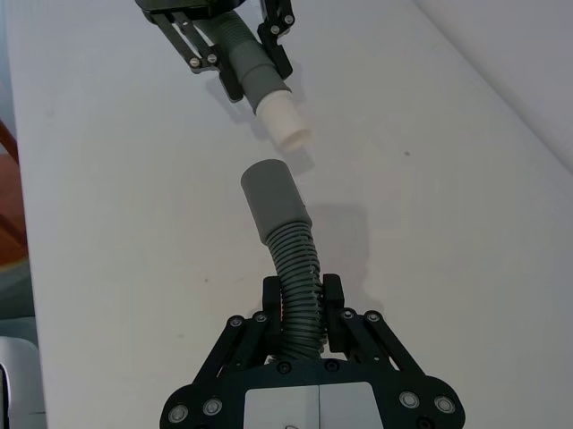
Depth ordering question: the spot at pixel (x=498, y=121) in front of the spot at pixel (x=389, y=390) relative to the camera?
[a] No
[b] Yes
[a] No
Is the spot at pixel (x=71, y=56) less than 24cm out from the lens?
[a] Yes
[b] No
[b] No
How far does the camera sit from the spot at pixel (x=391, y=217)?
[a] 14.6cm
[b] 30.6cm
[b] 30.6cm
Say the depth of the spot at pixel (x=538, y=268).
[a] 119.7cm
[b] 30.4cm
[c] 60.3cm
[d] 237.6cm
[b] 30.4cm
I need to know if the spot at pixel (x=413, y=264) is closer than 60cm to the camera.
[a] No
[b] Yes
[b] Yes
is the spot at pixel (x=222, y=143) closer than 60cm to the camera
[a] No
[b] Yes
[b] Yes
